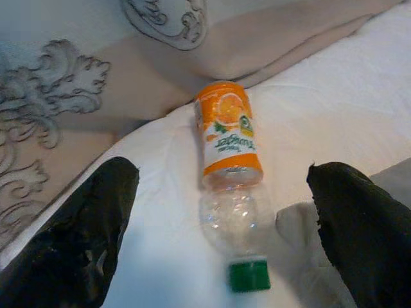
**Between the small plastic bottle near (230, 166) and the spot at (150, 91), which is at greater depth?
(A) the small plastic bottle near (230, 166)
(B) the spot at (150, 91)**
B

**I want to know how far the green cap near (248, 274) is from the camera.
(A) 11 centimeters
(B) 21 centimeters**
B

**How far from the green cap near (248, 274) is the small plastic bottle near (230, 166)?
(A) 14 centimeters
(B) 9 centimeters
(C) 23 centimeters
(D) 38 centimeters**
B

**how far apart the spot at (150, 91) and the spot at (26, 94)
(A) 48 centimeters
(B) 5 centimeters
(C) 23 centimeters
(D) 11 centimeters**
D

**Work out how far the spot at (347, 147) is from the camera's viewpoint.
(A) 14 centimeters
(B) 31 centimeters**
B

